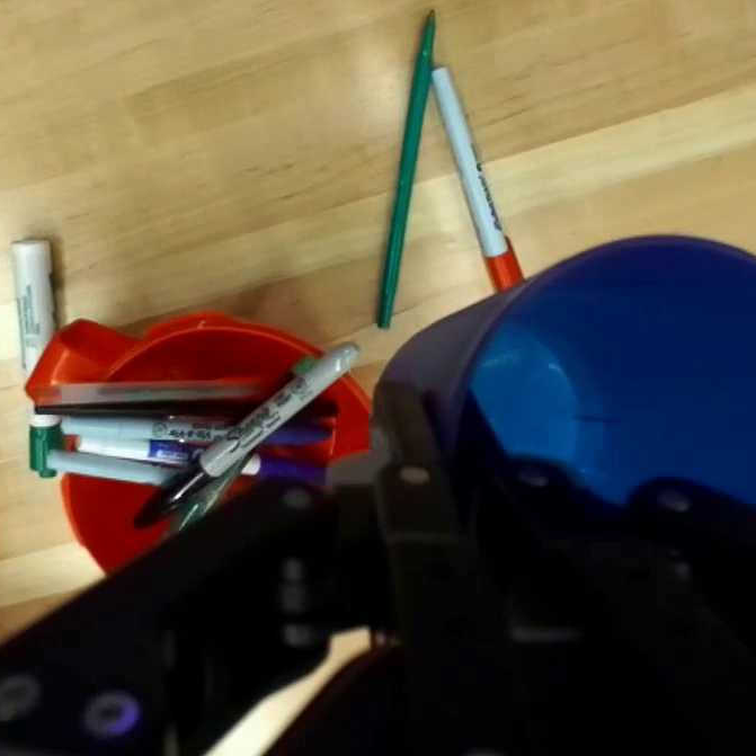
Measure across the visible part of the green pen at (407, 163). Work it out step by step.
True size ~ 14.6 cm
Opposite edges: (381, 328), (432, 12)
Size in the image = sqrt((432 - 381)**2 + (328 - 12)**2) = 320 px
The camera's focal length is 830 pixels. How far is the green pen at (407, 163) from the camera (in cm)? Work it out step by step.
Depth = focal length * true size / size in the image = 830 * 14.6 / 320 = 37.9 cm
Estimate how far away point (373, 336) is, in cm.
40.9
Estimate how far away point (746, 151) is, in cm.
38.2
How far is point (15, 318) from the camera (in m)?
0.42
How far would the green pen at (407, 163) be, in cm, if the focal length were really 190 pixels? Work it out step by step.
Depth = focal length * true size / size in the image = 190 * 14.6 / 320 = 8.7 cm
